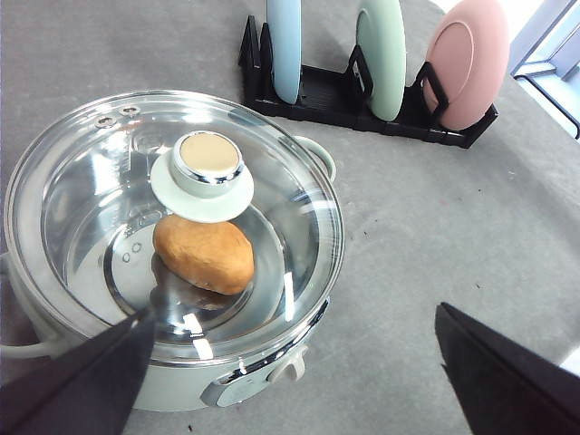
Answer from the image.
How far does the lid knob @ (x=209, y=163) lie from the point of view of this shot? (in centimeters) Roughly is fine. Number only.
27

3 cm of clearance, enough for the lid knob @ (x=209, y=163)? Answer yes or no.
no

